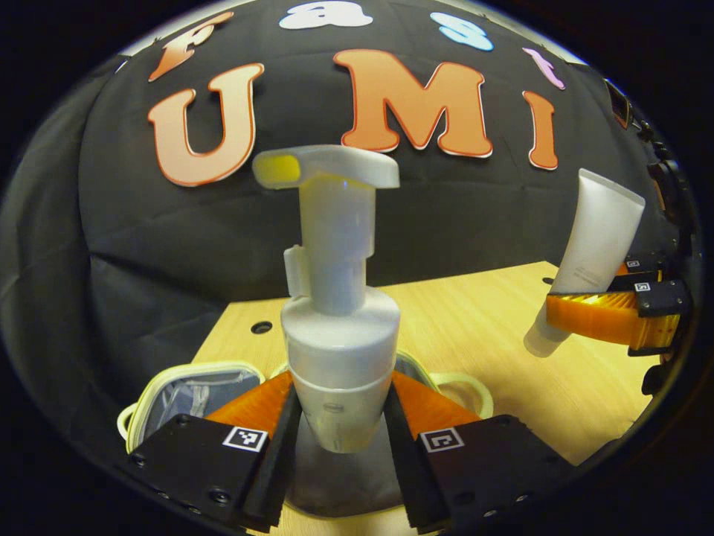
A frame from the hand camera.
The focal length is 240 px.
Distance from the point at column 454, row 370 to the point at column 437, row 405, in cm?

Close to 35.5 cm.

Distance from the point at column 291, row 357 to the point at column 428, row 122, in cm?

Close to 58.5 cm.

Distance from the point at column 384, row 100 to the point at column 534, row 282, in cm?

Close to 74.0 cm.

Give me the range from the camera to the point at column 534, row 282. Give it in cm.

Depth: 63.1 cm.

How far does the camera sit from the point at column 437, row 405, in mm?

I'd estimate 94 mm.

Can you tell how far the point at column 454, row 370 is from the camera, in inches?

Its depth is about 15.2 in.

